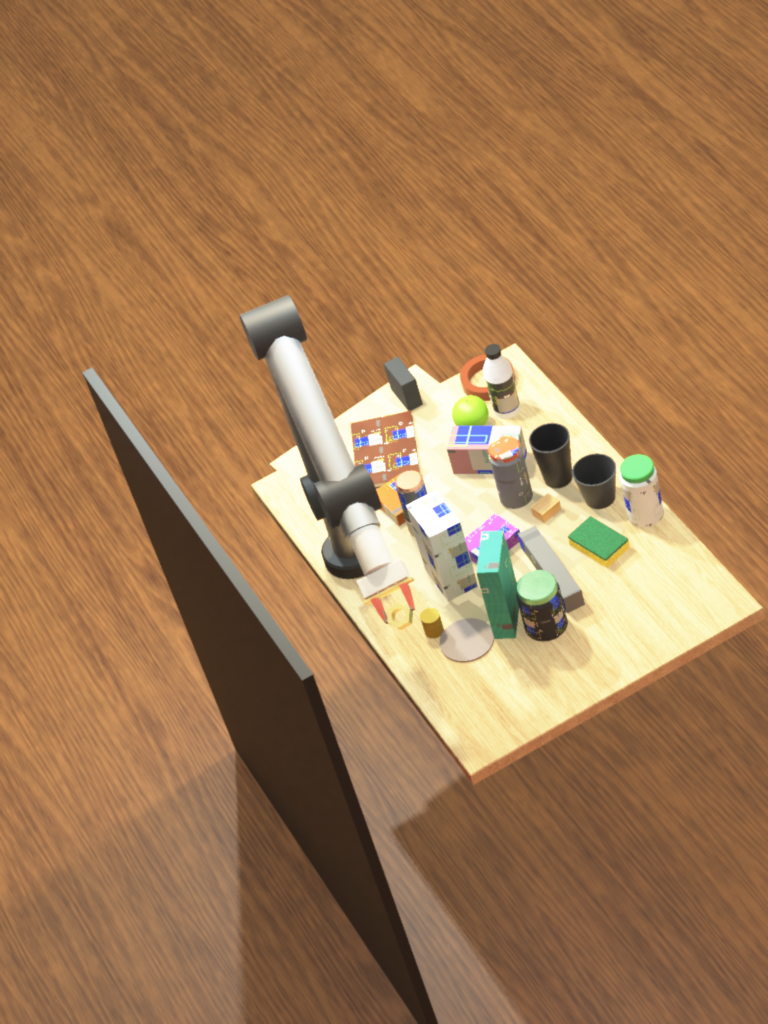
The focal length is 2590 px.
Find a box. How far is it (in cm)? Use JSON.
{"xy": [442, 545], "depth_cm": 457.5}
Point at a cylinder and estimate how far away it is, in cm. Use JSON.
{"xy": [431, 623], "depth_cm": 459.2}
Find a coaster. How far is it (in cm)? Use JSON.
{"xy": [466, 640], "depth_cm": 459.7}
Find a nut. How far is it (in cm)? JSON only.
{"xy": [405, 622], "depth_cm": 436.7}
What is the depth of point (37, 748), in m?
5.547
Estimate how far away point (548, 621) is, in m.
4.518
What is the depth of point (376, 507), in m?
4.438
